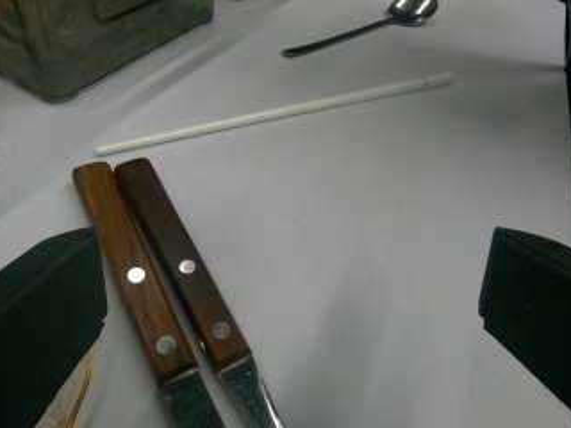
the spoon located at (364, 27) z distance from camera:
32 centimeters
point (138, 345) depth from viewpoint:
13 centimeters
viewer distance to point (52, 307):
6 centimeters
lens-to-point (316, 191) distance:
19 centimeters
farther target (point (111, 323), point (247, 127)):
Point (247, 127)
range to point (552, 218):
21 centimeters
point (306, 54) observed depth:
28 centimeters
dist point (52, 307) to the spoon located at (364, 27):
33 centimeters
